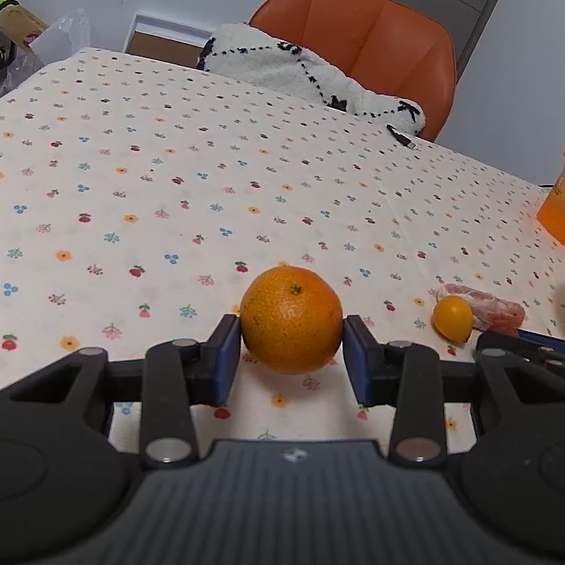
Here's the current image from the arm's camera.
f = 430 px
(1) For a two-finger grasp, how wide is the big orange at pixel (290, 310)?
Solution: 1.4 inches
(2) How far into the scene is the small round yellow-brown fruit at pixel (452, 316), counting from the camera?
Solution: 9.0 inches
